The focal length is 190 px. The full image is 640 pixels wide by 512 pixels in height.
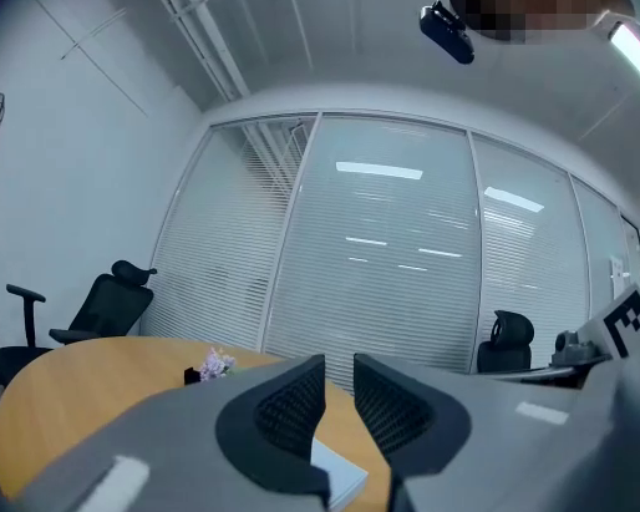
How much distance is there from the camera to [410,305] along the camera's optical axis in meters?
0.840

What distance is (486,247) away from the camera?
811 millimetres

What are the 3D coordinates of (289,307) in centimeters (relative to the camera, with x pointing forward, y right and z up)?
(96.0, -16.2, -26.6)

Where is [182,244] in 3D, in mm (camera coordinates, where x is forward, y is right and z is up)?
(1217, -993, 87)

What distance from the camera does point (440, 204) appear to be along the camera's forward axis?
0.929 metres

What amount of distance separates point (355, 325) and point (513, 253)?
101.8cm

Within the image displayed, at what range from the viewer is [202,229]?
3.952 feet

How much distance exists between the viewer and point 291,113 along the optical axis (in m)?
1.300

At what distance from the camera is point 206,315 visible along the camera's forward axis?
103.7cm

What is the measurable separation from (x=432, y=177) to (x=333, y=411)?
1.267 m

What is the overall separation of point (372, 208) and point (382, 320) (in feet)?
1.979

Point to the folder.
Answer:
[340, 472]

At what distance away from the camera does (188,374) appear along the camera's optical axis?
1.362 ft

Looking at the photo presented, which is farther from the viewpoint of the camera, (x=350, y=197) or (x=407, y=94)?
(x=407, y=94)

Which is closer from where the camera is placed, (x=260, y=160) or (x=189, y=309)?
(x=189, y=309)

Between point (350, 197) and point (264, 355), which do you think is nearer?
point (264, 355)

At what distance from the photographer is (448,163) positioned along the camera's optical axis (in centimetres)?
97.8

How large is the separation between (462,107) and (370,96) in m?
0.774
